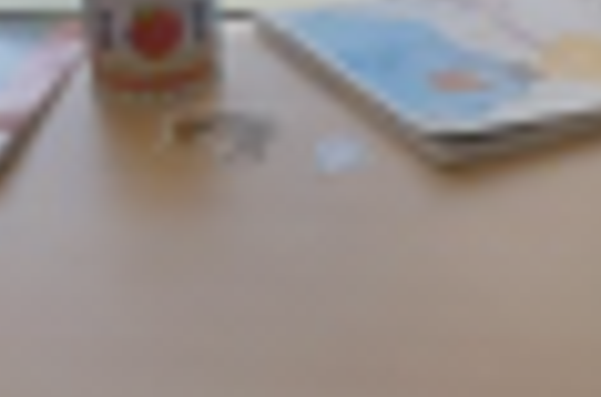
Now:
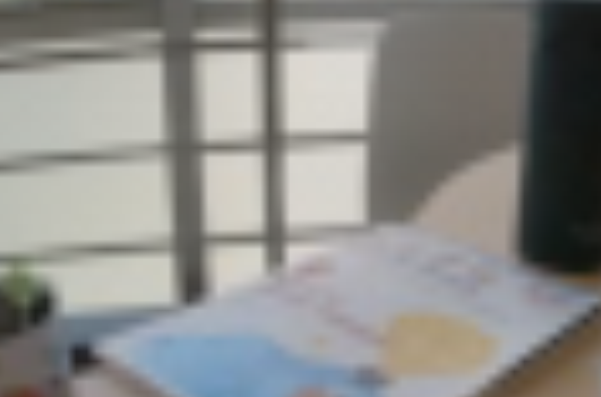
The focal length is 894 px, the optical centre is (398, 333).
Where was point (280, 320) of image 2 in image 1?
[446, 16]
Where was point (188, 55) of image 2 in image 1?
out of view
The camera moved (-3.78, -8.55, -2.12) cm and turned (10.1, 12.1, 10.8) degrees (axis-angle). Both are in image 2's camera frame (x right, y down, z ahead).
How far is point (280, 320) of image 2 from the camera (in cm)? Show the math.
Same point in image 1: (446, 16)
Lens distortion: too large to triangulate
Depth by eye ≈ 57.9 cm
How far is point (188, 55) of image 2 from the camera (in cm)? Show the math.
Same point in image 1: out of view, so can't triangulate
Depth by eye ≈ 167.8 cm
